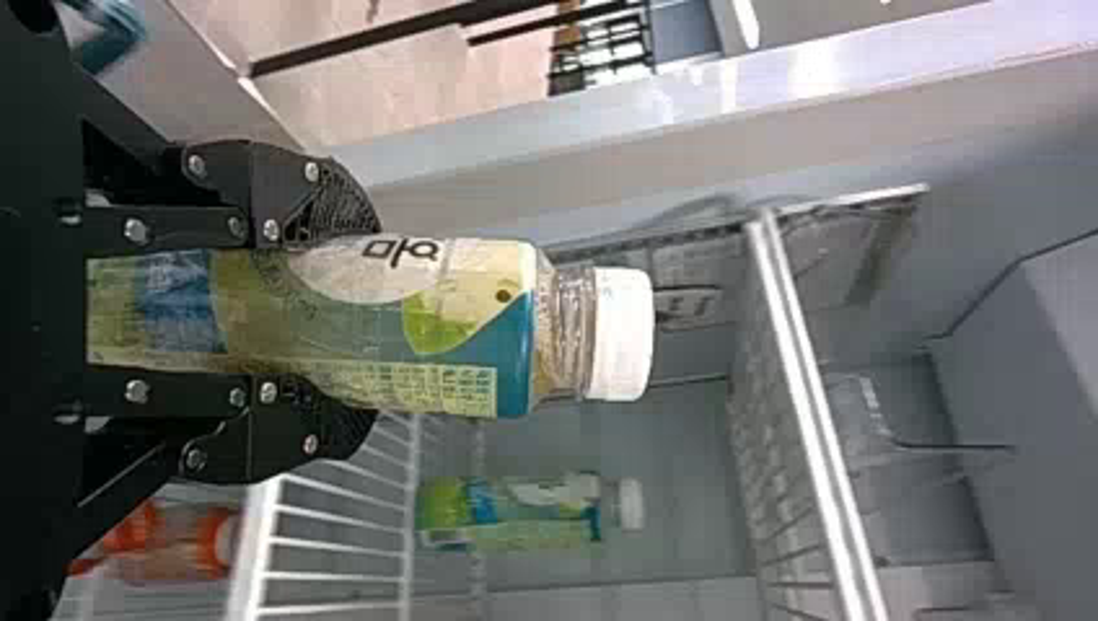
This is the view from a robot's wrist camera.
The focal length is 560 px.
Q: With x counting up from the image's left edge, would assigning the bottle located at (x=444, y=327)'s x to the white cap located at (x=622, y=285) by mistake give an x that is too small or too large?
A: too small
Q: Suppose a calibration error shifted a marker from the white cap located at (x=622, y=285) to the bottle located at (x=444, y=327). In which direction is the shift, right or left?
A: left
